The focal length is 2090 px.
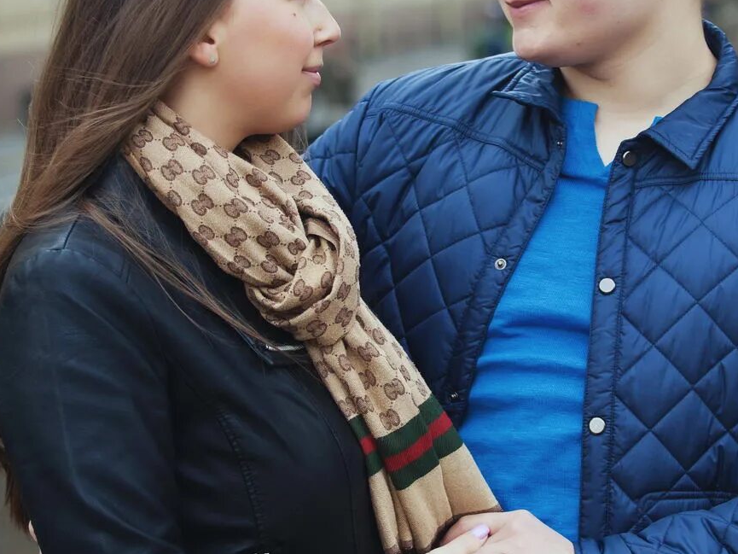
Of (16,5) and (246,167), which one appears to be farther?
(16,5)

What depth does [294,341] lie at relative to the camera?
78.9 inches

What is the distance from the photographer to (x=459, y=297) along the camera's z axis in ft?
7.07

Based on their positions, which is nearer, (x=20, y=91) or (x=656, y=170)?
(x=656, y=170)

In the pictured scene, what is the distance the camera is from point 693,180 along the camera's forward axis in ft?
6.92

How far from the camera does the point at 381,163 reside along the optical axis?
231 cm

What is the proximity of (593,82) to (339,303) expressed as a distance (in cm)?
44

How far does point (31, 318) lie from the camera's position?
1861 mm

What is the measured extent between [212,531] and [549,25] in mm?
627

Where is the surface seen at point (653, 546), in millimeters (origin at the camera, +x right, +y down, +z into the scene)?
(276, 262, 2019)

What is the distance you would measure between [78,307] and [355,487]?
0.33 meters

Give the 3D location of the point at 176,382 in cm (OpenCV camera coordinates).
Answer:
(-17, 10, 193)

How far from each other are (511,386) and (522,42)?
1.17 feet

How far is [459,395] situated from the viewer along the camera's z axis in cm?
214

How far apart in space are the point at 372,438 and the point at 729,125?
0.50m

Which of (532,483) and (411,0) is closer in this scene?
(532,483)

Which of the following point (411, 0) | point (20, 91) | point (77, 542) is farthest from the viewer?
point (411, 0)

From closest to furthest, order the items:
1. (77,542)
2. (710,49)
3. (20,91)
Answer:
(77,542) < (710,49) < (20,91)

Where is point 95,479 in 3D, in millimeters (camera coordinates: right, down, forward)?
(-238, 176, 1849)

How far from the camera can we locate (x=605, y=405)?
2.04 metres

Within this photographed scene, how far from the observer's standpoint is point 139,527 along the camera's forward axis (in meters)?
1.86

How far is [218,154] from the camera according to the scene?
1.99m

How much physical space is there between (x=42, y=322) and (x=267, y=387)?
0.73ft
